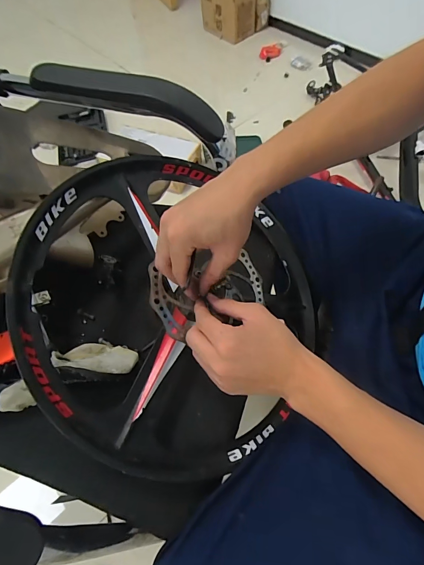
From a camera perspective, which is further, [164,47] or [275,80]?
[164,47]

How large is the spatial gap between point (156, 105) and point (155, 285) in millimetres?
251

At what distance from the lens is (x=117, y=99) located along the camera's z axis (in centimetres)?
46.0

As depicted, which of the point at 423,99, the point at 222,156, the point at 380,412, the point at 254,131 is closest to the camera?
the point at 380,412

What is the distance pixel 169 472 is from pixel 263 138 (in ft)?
4.586

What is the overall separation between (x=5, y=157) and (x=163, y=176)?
200 mm

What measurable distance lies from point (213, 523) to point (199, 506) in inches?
1.14

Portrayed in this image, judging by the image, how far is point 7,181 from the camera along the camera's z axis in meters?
0.417

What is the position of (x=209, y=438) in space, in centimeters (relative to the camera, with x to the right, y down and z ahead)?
(-0.3, 18.9, 39.3)

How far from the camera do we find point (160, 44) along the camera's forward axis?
1.797 m

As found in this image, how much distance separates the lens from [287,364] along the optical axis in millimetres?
299

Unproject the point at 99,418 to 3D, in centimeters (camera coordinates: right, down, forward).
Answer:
(-11.7, 14.3, 34.1)

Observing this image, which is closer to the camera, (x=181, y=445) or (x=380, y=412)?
(x=380, y=412)

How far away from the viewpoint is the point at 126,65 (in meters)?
1.848

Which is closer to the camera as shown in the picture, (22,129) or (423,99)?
(423,99)

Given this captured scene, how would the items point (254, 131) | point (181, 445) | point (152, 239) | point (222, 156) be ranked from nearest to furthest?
point (181, 445)
point (152, 239)
point (222, 156)
point (254, 131)

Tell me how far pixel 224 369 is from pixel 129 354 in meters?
0.166

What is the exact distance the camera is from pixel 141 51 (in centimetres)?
178.5

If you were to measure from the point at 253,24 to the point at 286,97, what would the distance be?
1.884 ft

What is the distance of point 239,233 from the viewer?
1.059 feet

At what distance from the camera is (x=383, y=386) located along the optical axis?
38.2 centimetres

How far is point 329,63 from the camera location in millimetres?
1336

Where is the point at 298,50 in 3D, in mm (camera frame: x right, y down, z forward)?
(426, -1147, 1679)
